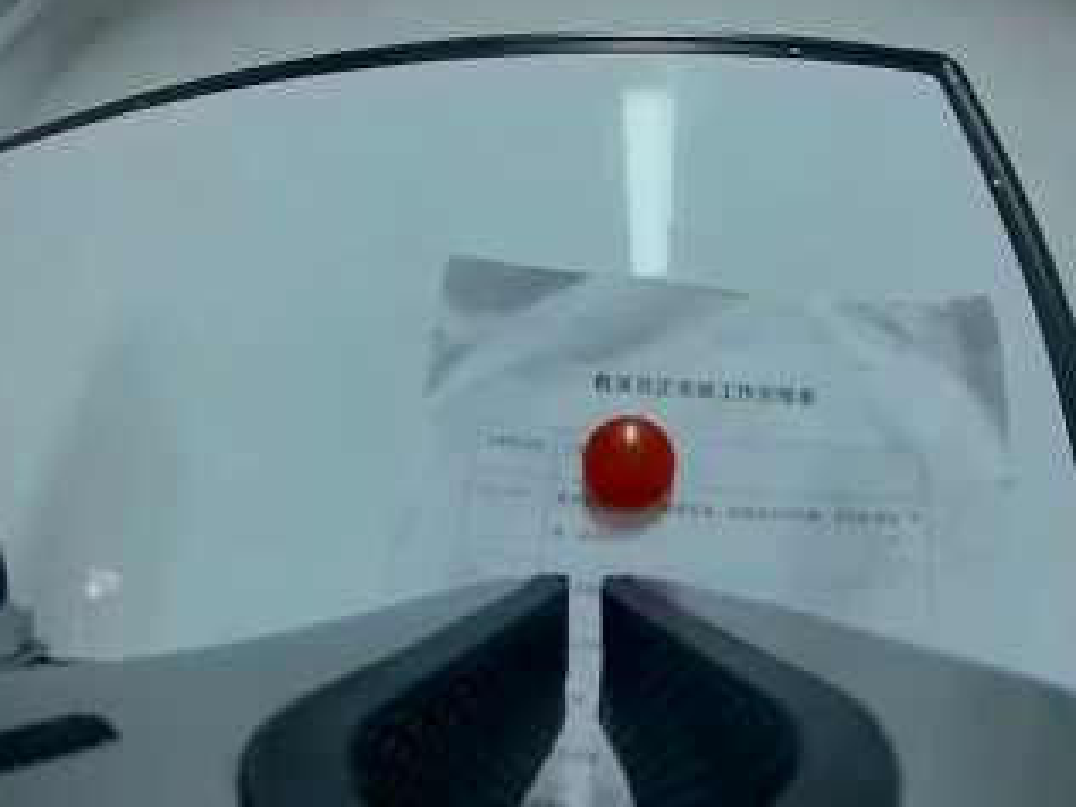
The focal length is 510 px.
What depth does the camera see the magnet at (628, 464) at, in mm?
Close to 151 millimetres.
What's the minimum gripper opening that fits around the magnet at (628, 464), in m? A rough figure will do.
It measures about 0.03 metres.
